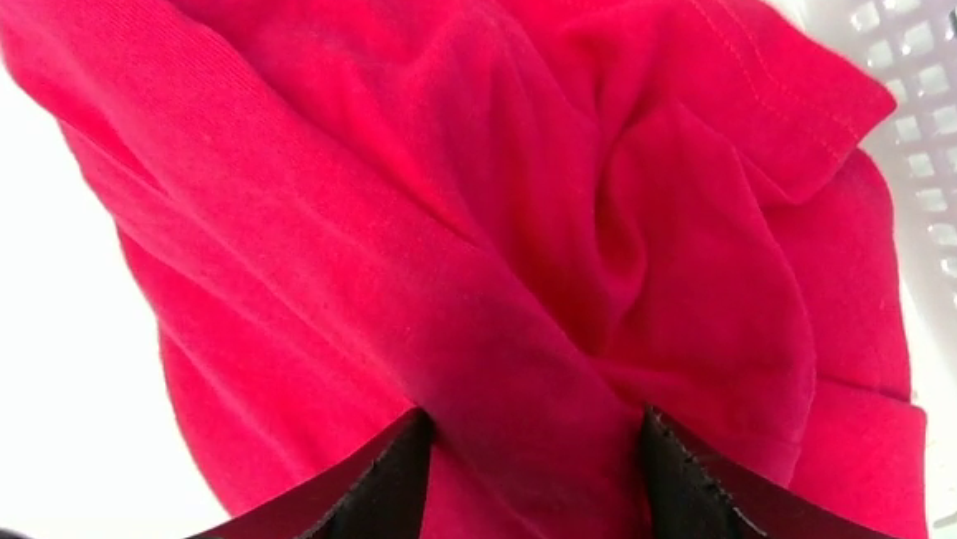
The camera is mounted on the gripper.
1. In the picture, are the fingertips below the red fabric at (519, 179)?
Yes
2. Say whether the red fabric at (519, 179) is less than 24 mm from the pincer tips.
No
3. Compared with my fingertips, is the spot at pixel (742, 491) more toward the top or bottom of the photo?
Bottom
